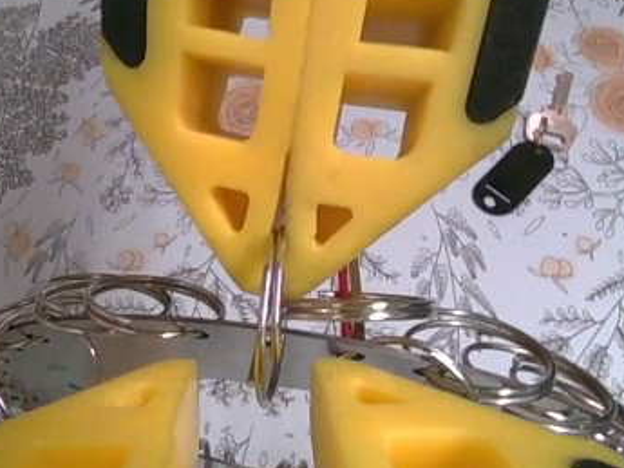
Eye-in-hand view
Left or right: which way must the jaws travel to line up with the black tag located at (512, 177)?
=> Right.
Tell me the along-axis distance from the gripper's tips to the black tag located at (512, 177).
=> Around 9.2 in.
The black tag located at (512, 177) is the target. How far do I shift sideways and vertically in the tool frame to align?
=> Right by 5.2 in, then down by 3.9 in.
